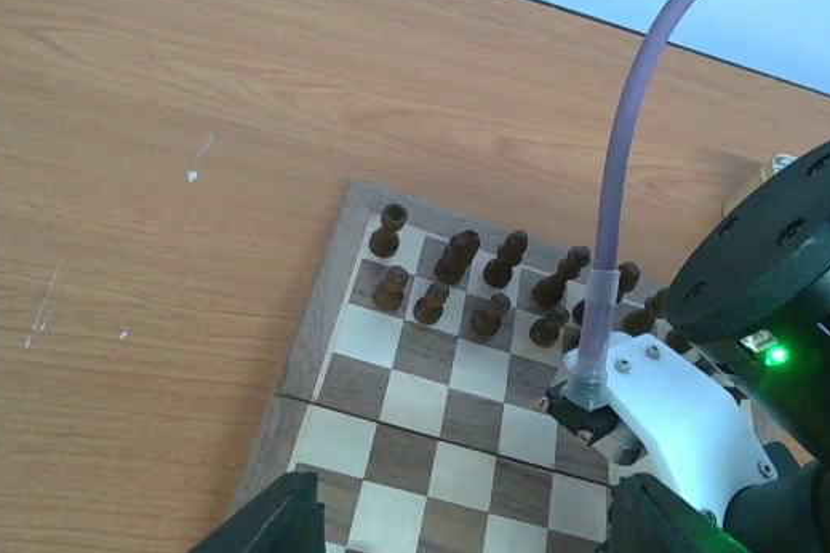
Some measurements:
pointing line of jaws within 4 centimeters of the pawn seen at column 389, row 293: No.
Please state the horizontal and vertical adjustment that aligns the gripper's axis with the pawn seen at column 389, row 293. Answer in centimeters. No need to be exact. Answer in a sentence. The gripper should go 4 centimeters left and 7 centimeters down.
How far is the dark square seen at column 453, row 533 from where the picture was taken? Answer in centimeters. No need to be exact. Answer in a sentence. It's about 28 centimeters away.
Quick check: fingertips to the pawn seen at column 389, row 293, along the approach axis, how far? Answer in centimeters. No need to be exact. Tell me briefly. About 22 centimeters.
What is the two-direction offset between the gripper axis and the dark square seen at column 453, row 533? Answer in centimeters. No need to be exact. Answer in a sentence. That's 1 centimeter left and 15 centimeters down.
